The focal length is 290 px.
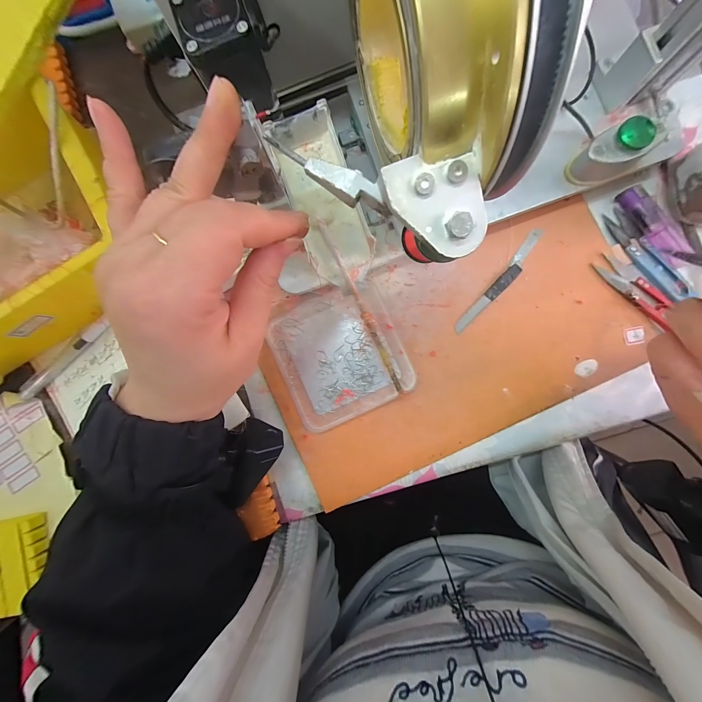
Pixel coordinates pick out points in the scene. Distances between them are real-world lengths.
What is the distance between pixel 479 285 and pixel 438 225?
0.521ft

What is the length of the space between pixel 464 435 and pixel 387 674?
0.553 ft

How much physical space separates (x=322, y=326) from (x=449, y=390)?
12.7 cm

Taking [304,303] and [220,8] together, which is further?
[304,303]

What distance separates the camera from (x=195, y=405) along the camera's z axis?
153 mm

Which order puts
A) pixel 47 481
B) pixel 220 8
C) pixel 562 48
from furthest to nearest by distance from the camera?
pixel 47 481, pixel 220 8, pixel 562 48

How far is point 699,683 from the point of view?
12.6cm

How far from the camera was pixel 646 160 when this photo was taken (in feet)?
0.780

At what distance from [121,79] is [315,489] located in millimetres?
441

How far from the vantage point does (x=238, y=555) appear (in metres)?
0.230

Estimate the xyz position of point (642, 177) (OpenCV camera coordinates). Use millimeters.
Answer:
(256, -153, 259)

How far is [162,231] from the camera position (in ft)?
0.396

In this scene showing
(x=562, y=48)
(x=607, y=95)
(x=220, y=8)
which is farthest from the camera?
(x=607, y=95)

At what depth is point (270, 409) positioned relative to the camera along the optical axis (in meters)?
0.270

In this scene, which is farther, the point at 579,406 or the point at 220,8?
the point at 579,406

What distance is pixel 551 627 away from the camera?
0.188 metres

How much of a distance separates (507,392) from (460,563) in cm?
18.4

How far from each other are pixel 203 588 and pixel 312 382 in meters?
0.159

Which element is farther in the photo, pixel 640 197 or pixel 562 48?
pixel 640 197

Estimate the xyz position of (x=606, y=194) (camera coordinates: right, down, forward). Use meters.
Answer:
(0.224, -0.137, 0.258)

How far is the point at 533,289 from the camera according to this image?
25.8 centimetres

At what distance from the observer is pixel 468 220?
121 mm

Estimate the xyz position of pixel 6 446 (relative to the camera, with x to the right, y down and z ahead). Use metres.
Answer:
(-0.332, 0.092, 0.284)
